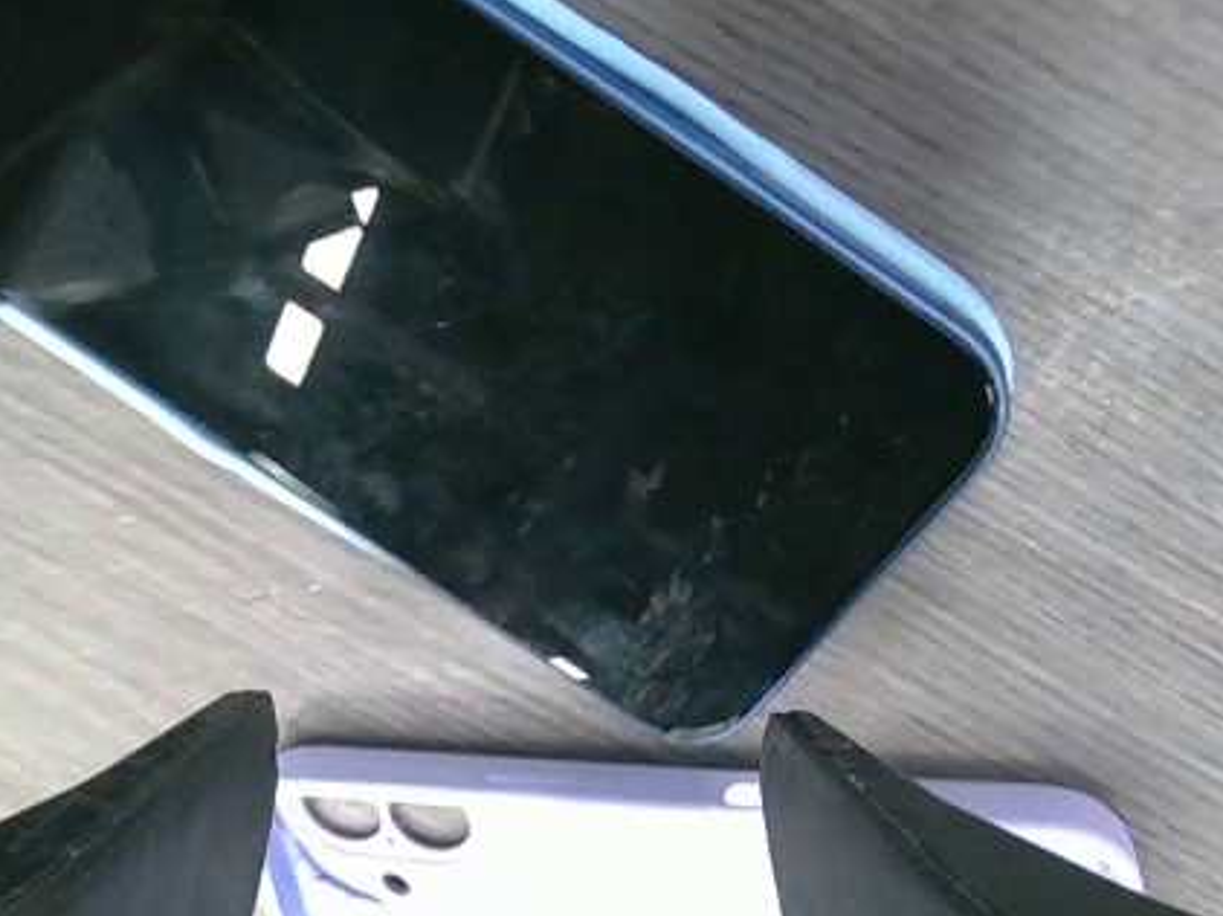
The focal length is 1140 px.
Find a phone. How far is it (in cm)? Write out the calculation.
Position in the image: (424, 256)
Edge pixels: (363, 545), (676, 82)
Apparent size = √((676 - 363)² + (545 - 82)²) = 559 px
Real size ≈ 7.4 cm
Distance from the camera = focal length · real size / apparent size = 1140 · 7.4 / 559 = 15.1 cm
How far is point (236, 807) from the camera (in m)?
0.13
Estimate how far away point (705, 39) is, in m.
0.13
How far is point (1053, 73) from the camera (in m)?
0.13
